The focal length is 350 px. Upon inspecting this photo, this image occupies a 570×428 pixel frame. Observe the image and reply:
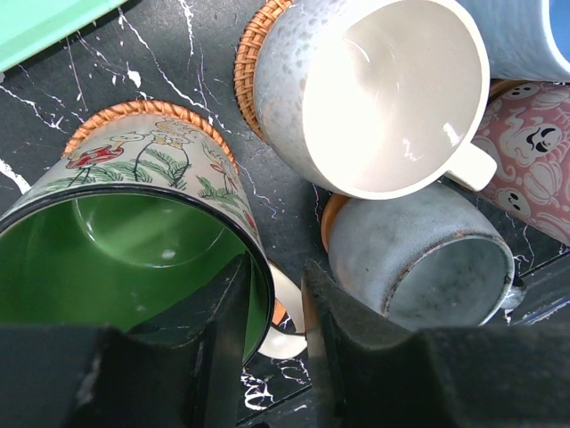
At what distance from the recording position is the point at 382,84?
18.9 cm

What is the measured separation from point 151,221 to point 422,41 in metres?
0.170

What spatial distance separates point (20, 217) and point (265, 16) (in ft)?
0.512

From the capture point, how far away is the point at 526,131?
199 mm

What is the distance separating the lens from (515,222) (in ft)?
1.006

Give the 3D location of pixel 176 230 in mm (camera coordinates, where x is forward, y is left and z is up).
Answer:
(216, 63, -9)

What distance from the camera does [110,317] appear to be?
0.563 feet

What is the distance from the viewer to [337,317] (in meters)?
0.079

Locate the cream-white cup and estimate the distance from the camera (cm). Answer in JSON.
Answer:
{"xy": [374, 89], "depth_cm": 19.6}

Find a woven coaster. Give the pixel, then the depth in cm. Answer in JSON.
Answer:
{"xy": [134, 111], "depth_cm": 19.4}

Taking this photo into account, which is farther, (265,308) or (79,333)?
(265,308)

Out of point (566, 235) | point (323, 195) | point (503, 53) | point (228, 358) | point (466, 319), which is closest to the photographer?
point (228, 358)

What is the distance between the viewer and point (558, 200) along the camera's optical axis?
181 mm

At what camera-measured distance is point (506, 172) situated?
210 millimetres

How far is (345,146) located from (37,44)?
0.154m

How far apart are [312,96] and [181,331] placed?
0.304ft

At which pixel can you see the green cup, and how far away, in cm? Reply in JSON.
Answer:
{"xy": [125, 259], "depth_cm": 20.4}

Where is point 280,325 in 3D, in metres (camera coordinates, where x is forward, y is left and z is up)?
(0.295, -0.001, -0.092)

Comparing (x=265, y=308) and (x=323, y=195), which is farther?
(x=323, y=195)

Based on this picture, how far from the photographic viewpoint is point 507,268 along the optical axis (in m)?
0.190
